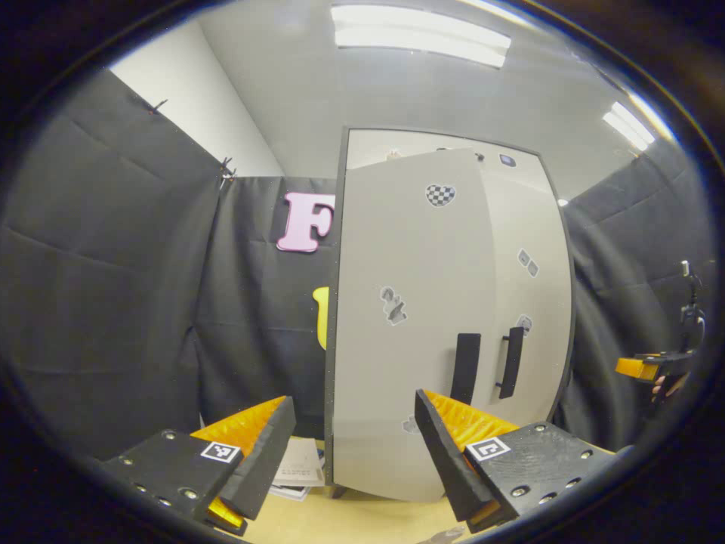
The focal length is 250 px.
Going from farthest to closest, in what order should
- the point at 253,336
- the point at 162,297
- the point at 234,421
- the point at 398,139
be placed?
the point at 253,336 > the point at 162,297 > the point at 398,139 > the point at 234,421

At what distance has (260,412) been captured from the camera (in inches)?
4.18

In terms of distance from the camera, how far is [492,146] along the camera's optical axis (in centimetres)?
52.1

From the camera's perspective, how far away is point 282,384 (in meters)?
0.868

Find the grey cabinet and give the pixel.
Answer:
(445, 325)

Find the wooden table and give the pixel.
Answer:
(361, 521)

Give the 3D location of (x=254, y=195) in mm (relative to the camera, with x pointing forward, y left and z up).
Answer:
(1100, 547, 454)

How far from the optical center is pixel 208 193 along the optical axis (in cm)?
97.3

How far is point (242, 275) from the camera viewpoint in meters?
0.957

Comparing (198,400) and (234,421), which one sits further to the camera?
(198,400)

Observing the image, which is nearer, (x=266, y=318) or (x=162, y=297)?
(x=162, y=297)

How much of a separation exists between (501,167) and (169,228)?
1158mm

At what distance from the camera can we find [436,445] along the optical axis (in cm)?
8.1

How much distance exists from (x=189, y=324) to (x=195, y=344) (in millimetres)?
100

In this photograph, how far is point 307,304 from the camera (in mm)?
994

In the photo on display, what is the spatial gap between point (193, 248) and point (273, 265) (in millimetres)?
382

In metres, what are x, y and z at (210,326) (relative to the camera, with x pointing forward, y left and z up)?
(0.847, 0.636, -0.257)

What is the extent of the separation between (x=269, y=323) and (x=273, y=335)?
2.36 inches

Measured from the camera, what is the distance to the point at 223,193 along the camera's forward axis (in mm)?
1061
